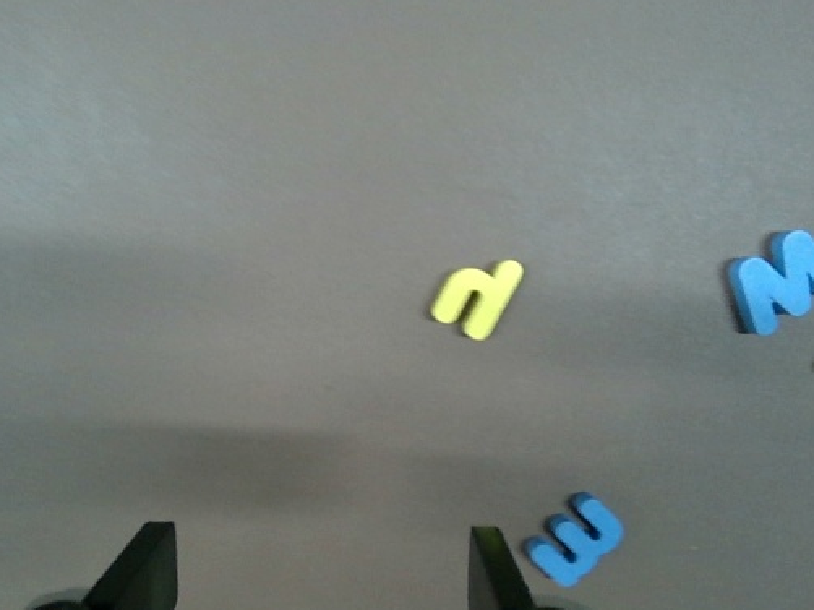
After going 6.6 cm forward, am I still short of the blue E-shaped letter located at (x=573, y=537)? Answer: yes
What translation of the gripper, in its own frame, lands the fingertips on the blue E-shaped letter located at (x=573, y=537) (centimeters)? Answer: right: 9.7 / down: 3.2 / forward: 9.2
